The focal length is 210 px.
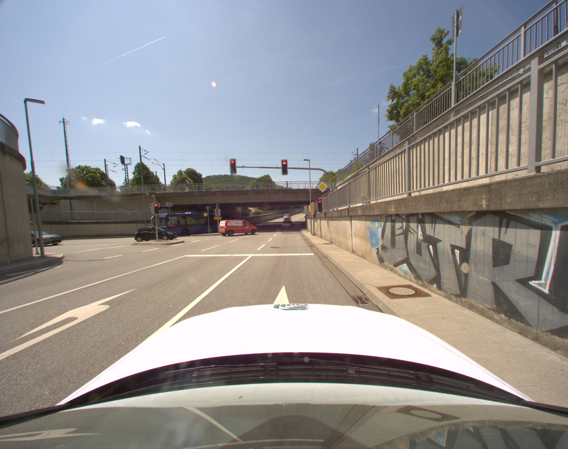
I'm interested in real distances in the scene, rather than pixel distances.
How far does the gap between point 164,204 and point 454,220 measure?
37.7 metres

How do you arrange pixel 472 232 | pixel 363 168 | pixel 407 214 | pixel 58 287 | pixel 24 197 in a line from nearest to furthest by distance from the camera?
pixel 472 232 → pixel 407 214 → pixel 58 287 → pixel 363 168 → pixel 24 197

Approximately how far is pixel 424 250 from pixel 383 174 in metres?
2.60

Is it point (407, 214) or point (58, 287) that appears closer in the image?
point (407, 214)

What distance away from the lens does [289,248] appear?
42.4 feet

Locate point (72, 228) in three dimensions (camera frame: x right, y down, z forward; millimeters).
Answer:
(-28462, 646, 28059)

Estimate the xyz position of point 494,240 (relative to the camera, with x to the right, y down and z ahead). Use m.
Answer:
(2.68, 0.22, 2.76)

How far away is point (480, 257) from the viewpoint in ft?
9.59

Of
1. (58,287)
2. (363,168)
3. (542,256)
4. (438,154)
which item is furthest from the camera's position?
(363,168)

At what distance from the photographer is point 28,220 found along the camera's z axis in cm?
1056

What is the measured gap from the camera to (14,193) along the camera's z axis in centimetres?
929

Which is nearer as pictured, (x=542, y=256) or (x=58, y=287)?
(x=542, y=256)

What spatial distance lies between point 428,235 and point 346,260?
143 inches

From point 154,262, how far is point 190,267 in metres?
2.19

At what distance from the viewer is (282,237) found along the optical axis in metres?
21.3

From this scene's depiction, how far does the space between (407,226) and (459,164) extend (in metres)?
1.73

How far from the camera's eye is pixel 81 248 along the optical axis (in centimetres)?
1762

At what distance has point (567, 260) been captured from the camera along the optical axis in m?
2.01

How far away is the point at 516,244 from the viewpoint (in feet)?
8.14

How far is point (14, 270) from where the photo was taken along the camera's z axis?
292 inches

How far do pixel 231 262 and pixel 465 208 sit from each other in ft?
23.9

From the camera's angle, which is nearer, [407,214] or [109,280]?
[407,214]

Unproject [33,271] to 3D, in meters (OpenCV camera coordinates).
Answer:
(-8.90, 1.67, 7.43)
